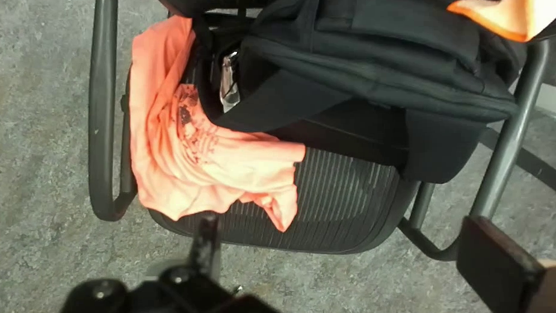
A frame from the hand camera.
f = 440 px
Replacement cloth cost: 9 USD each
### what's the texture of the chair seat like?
Fine parallel ridges

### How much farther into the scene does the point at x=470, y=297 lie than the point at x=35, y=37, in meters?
0.326 meters

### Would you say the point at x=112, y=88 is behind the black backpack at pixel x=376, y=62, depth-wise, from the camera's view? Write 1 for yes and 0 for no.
1

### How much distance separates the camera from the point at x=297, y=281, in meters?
1.473 meters

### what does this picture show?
It's a view down onto a dark chair holding a black bag and an orange cloth with a dark print on it.

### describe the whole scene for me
A black bag and a bright orange cloth are sitting on a dark chair with a tubular metal frame. The chair stands on a mottled grey floor. Dark, blurry parts of what is probably the gripper show along the bottom and right edges.

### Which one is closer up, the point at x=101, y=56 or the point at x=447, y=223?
The point at x=101, y=56

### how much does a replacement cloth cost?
A replacement cloth costs 9 USD.

